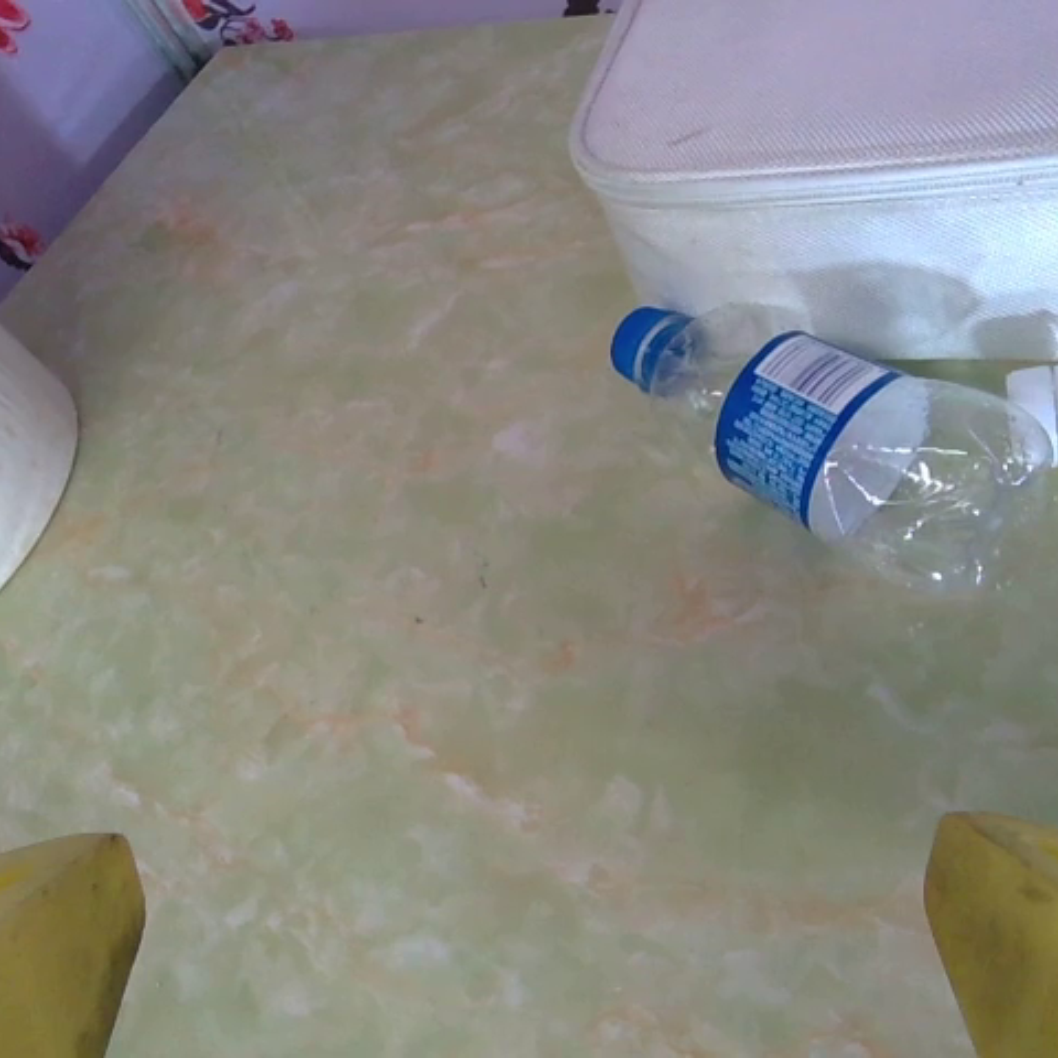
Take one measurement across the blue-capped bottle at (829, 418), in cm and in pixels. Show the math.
Physical span ~ 5.3 cm
Opposite edges: (791, 516), (854, 356)
Apparent span = sqrt((854 - 791)**2 + (516 - 356)**2) = 172 px
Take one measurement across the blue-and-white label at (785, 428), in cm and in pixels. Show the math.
Physical span ~ 5.2 cm
Opposite edges: (749, 490), (834, 348)
Apparent span = sqrt((834 - 749)**2 + (490 - 348)**2) = 165 px
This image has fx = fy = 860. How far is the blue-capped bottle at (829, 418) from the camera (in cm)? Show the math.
Depth = focal length * physical span / apparent span = 860 * 5.3 / 172 = 26.5 cm
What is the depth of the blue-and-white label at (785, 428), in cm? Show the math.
Depth = focal length * physical span / apparent span = 860 * 5.2 / 165 = 27.1 cm
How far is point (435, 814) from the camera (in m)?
0.300
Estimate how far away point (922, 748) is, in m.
0.254
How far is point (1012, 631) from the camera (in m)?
0.261
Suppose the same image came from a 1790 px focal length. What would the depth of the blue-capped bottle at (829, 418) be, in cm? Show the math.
Depth = focal length * physical span / apparent span = 1790 * 5.3 / 172 = 55.2 cm
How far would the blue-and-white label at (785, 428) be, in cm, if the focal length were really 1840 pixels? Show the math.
Depth = focal length * physical span / apparent span = 1840 * 5.2 / 165 = 58.0 cm
